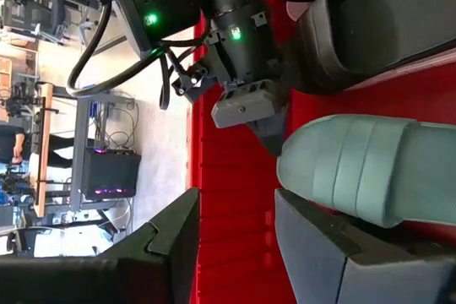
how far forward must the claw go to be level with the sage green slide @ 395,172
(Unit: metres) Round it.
Approximately 0.12 metres
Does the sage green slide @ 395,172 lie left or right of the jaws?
Right
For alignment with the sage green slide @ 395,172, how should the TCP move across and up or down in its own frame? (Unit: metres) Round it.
Right by 0.15 metres, down by 0.04 metres
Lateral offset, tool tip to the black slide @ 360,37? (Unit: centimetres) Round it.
Right by 15 centimetres
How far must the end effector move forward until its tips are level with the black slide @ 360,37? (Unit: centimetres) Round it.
Approximately 23 centimetres
